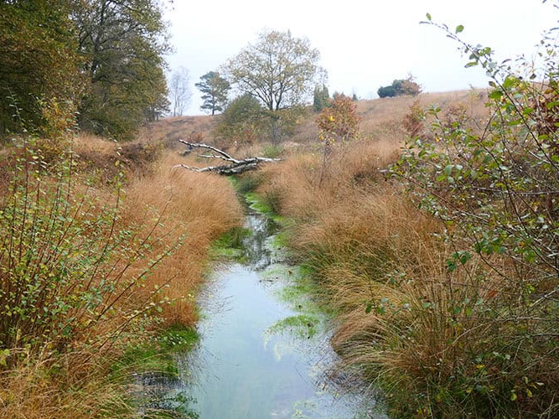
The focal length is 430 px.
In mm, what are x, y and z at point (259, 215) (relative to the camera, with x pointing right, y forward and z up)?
(-529, 10778, -158)

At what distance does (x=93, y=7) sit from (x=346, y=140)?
39.3 ft

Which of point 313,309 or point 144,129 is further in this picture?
point 144,129

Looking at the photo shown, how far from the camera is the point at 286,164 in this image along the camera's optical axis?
13133 millimetres

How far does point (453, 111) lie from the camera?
431 inches

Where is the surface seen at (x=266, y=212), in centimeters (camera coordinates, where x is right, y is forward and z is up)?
(-35, 1117, -8)

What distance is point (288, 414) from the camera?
325 centimetres

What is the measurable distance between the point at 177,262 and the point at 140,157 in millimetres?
5709

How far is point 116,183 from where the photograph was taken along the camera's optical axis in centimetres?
322

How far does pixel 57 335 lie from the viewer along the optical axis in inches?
104

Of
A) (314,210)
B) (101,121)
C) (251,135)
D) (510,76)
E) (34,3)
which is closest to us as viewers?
(510,76)

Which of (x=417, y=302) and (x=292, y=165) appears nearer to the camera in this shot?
(x=417, y=302)

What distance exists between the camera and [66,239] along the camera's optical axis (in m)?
2.99

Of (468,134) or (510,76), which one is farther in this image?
(468,134)

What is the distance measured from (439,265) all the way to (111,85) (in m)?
16.9

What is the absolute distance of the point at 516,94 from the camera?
189 centimetres

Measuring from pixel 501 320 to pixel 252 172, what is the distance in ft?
44.0

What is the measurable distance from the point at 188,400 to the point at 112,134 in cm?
1535

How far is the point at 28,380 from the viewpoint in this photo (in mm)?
2276

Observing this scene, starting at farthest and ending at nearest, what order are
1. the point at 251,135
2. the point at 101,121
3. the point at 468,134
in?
1. the point at 251,135
2. the point at 101,121
3. the point at 468,134

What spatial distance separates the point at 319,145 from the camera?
12.7m

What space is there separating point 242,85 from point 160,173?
737 inches

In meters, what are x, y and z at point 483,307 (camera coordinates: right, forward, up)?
(1.28, 2.83, -0.62)
